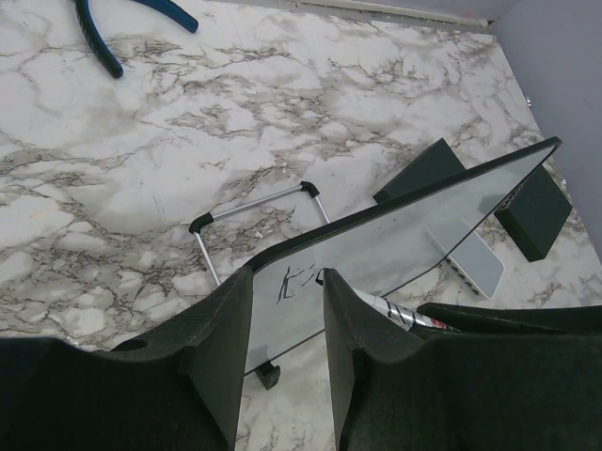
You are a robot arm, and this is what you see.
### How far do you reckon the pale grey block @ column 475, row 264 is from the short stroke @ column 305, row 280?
37.0 centimeters

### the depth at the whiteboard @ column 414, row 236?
27.3 centimeters

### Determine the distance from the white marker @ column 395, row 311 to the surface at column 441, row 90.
52.5 centimeters

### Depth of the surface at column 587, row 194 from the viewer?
70.5 centimeters

